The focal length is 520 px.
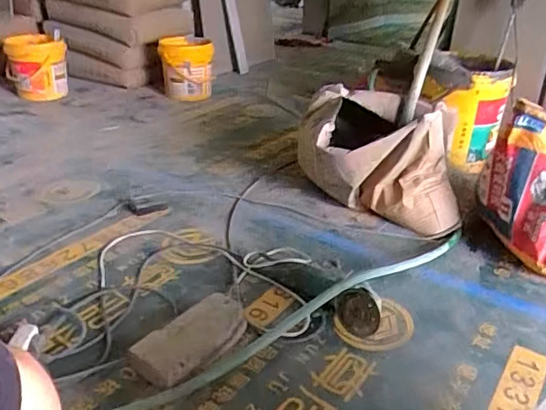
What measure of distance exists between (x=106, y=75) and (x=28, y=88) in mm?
330

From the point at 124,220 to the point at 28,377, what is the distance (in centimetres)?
104.1

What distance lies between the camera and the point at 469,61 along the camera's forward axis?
1.777 m

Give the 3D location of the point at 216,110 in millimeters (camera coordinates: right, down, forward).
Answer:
(-227, -382, 2138)

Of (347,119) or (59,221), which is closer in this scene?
(59,221)

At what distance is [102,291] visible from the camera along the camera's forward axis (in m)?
1.126

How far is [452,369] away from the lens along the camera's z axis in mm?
933

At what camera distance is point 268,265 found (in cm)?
118.4

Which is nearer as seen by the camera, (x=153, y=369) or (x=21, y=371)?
(x=21, y=371)

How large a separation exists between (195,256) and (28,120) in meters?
1.111

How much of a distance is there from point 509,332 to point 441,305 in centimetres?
14.3

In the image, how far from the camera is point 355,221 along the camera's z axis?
1.418 metres

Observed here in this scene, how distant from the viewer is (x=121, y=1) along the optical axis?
228.0 centimetres

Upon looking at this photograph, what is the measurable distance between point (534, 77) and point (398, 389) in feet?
4.442

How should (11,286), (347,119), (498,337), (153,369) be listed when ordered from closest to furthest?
(153,369)
(498,337)
(11,286)
(347,119)

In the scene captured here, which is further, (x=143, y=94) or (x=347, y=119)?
(x=143, y=94)

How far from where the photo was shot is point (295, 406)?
87.0cm

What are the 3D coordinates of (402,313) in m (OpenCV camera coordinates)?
(0.265, 0.221, 1.060)

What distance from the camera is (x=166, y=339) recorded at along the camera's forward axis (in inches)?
37.35

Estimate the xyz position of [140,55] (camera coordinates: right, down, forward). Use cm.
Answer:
(-58.6, -66.5, 235.5)

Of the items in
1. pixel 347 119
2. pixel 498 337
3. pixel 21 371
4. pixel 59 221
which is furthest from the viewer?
pixel 347 119

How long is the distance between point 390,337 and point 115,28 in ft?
6.263

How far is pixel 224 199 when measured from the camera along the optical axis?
153.1 cm
